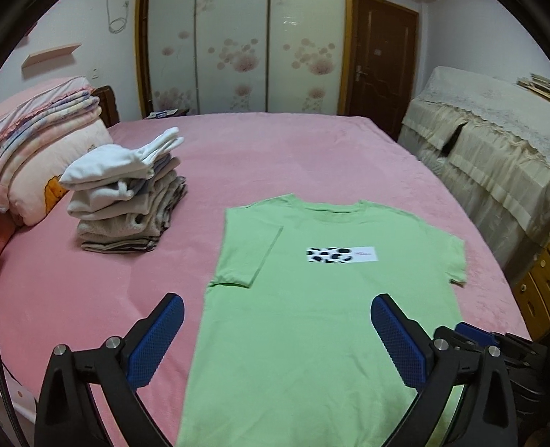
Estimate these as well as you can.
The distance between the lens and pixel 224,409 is 19.0 centimetres.
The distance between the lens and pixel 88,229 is 34.8 centimetres.
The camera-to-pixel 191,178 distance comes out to 62.1 centimetres.
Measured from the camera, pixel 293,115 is 132.3 centimetres away.
